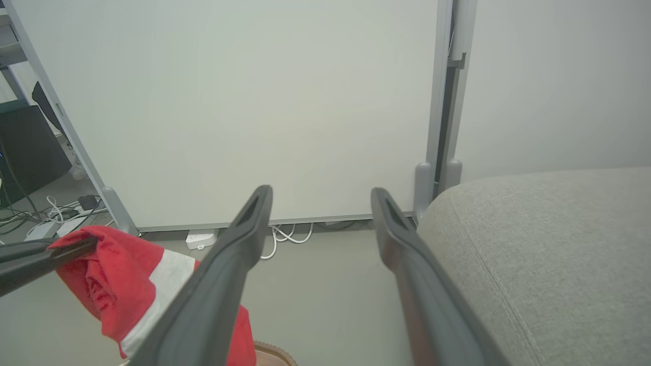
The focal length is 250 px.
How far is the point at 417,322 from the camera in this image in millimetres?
61

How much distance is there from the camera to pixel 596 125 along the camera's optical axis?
587 mm

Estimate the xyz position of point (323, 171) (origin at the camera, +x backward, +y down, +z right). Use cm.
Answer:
(-69.2, -2.6, -0.2)

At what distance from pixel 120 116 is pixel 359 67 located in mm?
630

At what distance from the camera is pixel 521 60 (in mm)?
531

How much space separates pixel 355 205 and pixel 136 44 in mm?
678

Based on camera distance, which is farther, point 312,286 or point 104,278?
point 312,286

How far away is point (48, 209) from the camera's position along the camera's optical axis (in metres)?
1.115

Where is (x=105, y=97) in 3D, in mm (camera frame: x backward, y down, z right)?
(-621, -214, -564)

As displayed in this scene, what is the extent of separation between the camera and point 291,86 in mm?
586

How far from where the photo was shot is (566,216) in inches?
10.29

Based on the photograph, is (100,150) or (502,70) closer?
(502,70)

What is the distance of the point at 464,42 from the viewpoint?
525 mm

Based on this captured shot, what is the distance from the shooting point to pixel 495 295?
0.741ft

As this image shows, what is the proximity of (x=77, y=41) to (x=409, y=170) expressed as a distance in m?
0.882

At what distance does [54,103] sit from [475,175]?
1.153 metres

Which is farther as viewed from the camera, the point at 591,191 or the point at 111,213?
the point at 111,213
